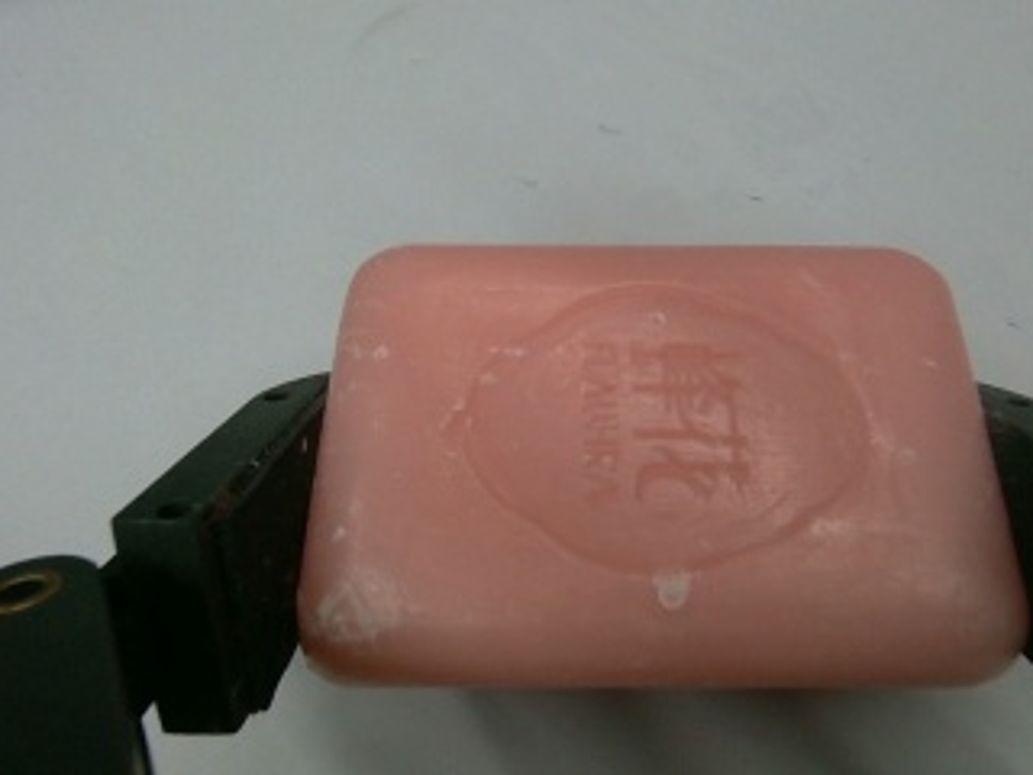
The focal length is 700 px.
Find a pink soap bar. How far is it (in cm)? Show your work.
Pixel: (660, 492)
Edge pixels: (321, 468), (992, 468)
Apparent size = 992 - 321 = 671 px
Real size ≈ 7.6 cm
Distance from the camera = focal length * real size / apparent size = 700 * 7.6 / 671 = 7.9 cm
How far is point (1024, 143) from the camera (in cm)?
14.7
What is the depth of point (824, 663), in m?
0.07
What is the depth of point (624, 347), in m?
0.08
